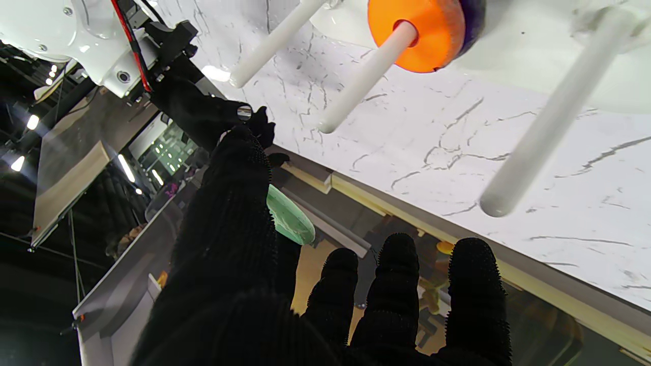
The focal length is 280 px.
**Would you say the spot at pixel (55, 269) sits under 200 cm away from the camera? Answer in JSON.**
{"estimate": false}

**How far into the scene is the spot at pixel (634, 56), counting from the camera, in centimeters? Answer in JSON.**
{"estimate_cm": 10.1}

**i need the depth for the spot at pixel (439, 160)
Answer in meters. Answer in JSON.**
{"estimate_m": 0.318}

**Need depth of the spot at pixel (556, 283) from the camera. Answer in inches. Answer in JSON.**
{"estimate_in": 20.3}

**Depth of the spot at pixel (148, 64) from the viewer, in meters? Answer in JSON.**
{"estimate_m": 0.301}

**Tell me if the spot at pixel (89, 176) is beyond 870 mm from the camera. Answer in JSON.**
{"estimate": true}

